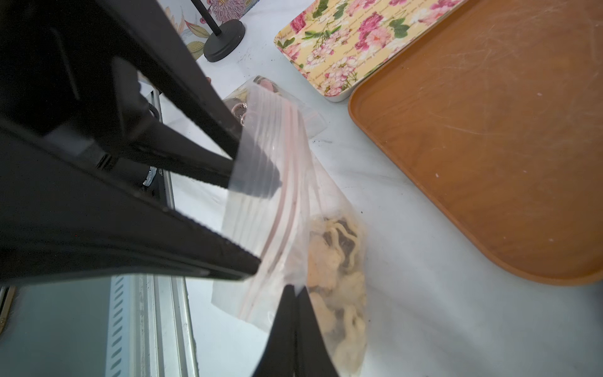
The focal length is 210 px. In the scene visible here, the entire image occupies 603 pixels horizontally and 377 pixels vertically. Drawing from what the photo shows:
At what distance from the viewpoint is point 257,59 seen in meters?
0.399

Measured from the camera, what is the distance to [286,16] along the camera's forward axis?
0.420 m

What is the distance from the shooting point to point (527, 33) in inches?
7.74

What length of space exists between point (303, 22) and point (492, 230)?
389 millimetres

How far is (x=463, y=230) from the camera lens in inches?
5.95

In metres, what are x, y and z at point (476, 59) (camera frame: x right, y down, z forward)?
(0.180, -0.111, 0.208)

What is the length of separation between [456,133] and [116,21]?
23.2cm

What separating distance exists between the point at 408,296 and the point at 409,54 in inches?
9.28

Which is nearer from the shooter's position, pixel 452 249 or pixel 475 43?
pixel 452 249

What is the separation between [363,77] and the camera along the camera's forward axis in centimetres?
24.4

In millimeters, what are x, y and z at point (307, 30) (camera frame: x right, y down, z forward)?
(22, -241, 362)

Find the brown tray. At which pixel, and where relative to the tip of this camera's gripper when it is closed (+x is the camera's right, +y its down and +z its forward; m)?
(489, 146), offset (0.159, -0.076, 0.077)

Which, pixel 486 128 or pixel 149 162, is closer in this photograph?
pixel 149 162

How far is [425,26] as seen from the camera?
25.3cm

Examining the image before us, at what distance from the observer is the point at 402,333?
14.9cm

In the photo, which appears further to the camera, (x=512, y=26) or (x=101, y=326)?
(x=101, y=326)

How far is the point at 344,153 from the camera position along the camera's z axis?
0.232m

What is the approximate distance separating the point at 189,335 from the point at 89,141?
8.68 inches
